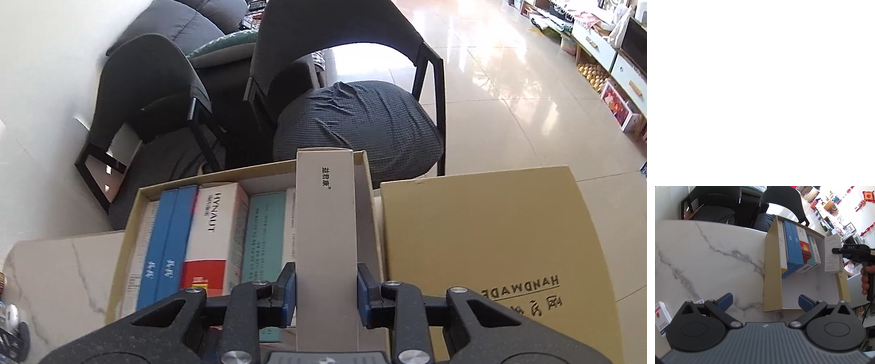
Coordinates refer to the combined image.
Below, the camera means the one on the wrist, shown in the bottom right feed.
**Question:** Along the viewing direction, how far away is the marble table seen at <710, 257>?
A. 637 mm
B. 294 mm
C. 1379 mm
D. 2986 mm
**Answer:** B

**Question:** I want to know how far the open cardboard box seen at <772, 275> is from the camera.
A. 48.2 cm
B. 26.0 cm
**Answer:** B

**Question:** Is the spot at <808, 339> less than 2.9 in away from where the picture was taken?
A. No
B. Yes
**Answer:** B

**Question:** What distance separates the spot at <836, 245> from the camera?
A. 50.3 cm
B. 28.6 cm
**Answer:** B

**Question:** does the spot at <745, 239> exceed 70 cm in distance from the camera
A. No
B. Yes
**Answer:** A

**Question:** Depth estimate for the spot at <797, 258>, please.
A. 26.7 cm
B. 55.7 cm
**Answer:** A

